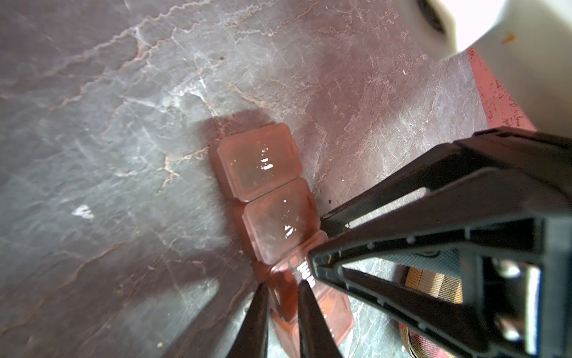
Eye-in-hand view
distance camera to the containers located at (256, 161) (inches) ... 3.8
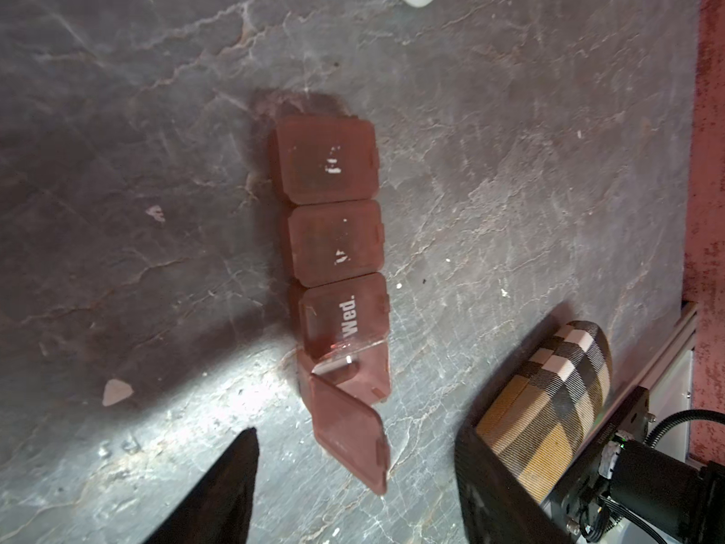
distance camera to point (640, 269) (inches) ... 13.6
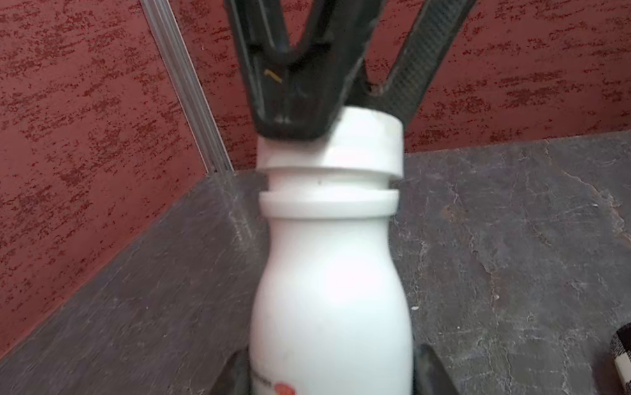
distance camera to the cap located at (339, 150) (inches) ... 3.1
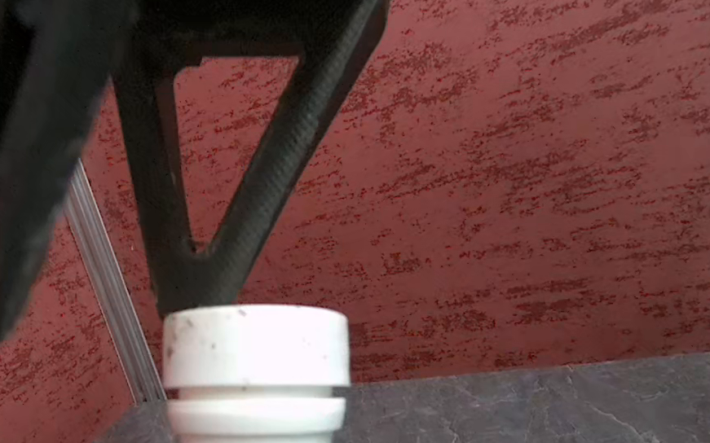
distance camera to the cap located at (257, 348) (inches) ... 3.0
